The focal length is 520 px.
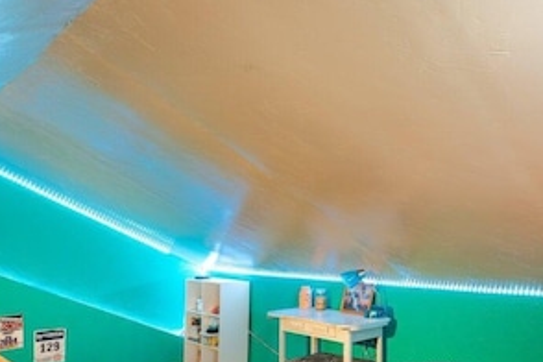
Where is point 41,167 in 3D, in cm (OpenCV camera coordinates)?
(-146, -6, 389)

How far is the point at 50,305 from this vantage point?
13.9 feet

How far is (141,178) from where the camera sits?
11.1 feet

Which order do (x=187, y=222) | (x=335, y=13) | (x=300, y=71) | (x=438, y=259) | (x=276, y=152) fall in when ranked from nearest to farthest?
(x=335, y=13) → (x=300, y=71) → (x=276, y=152) → (x=438, y=259) → (x=187, y=222)

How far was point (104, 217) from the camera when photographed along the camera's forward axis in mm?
4577

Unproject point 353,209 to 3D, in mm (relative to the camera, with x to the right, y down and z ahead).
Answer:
(423, 147, 2597)

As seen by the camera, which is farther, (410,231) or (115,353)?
(115,353)

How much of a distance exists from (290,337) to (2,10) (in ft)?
10.3

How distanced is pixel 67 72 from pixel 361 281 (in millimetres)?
2103

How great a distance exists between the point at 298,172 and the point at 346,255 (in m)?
1.11

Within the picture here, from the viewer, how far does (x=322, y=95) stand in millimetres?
1790

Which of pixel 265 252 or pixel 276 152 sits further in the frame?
pixel 265 252

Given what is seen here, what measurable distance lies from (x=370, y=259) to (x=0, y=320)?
2.66m

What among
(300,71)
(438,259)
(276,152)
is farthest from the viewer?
(438,259)

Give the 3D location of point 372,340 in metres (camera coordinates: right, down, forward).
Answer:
(0.70, 1.11, 3.46)

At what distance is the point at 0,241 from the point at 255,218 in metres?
2.14

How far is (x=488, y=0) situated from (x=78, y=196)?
3686 millimetres

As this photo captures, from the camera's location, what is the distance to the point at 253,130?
87.1 inches

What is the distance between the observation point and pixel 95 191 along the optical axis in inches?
158

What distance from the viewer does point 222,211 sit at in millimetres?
3393

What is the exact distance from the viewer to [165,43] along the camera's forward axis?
1881mm

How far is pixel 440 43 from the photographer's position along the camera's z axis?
53.7 inches

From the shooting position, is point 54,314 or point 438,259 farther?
point 54,314
